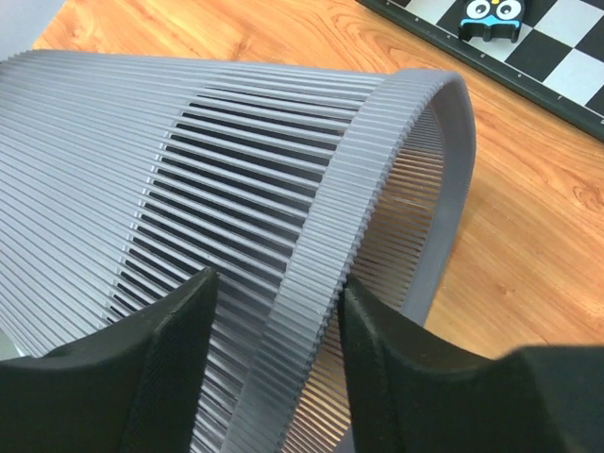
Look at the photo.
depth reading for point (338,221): 130 mm.
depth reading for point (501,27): 331 mm.
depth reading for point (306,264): 131 mm.
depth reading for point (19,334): 200 mm.
